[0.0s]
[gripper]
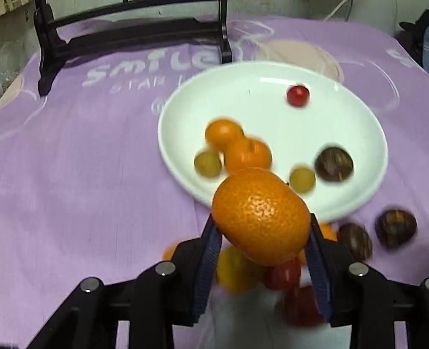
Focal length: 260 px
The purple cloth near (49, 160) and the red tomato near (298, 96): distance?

Somewhere around 33.1 cm.

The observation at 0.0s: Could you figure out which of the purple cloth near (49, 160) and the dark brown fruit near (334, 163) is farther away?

My answer is the purple cloth.

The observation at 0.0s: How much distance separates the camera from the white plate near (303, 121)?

The depth is 30.8 cm.

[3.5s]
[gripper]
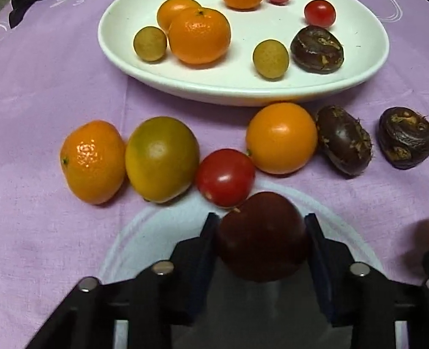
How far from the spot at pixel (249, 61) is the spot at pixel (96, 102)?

The distance is about 11.9 cm.

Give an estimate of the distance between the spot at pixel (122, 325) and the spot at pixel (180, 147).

~9.3 cm

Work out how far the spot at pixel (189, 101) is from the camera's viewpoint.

It's about 17.1 cm away.

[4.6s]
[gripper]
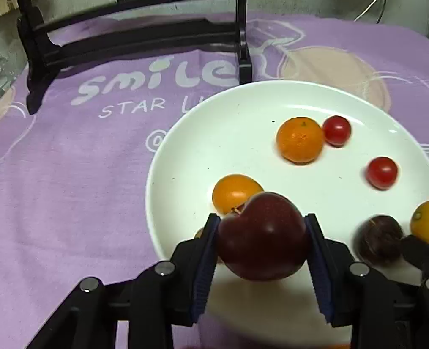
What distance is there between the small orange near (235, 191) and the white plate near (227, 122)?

Approximately 9.9 cm.

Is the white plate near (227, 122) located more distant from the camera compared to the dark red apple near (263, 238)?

Yes.

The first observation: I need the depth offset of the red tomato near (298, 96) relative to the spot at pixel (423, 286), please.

Around 25.5 cm, I think.

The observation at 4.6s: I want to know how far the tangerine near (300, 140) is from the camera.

21.3 cm.

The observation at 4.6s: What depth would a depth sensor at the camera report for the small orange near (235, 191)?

That's 18.4 cm.

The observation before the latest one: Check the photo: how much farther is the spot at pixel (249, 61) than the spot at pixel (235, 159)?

Around 5.9 cm, I think.

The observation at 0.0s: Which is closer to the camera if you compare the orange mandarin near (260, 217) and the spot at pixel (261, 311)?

The orange mandarin near (260, 217) is closer.

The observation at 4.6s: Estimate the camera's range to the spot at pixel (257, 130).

26.1 cm, roughly.

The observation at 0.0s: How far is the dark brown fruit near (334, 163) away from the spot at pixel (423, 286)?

About 19.4 cm, straight-line.

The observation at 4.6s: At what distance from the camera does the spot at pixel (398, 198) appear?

19.7 cm or so.

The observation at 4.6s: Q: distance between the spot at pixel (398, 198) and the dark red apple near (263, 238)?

18.2 cm or so.

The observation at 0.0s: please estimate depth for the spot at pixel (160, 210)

It's 24.4 cm away.

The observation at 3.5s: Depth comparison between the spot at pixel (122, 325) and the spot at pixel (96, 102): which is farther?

Looks like the spot at pixel (96, 102).

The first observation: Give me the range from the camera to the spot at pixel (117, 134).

Somewhere near 30.6 cm.

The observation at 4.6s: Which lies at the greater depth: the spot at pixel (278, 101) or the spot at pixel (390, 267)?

The spot at pixel (278, 101) sits farther back.

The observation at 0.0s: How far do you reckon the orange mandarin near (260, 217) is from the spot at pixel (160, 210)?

About 16.8 cm, straight-line.

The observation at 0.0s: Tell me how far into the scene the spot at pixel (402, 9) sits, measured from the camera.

Somewhere near 85.1 cm.

